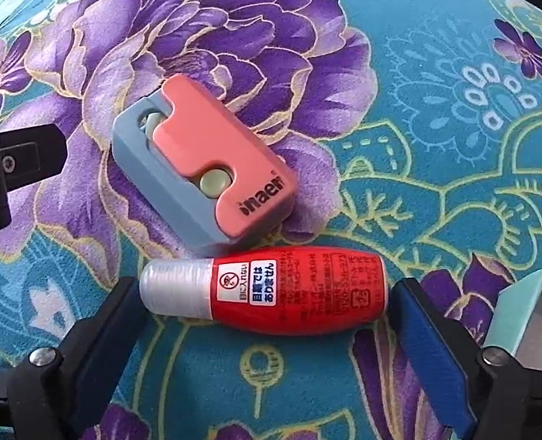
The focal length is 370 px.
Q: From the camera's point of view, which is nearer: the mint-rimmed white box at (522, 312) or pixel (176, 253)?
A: mint-rimmed white box at (522, 312)
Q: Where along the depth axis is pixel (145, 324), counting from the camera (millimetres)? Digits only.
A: 116
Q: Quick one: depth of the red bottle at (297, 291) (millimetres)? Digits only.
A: 106
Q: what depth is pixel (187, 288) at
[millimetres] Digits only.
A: 109
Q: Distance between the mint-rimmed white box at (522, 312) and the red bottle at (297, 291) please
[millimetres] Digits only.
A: 72
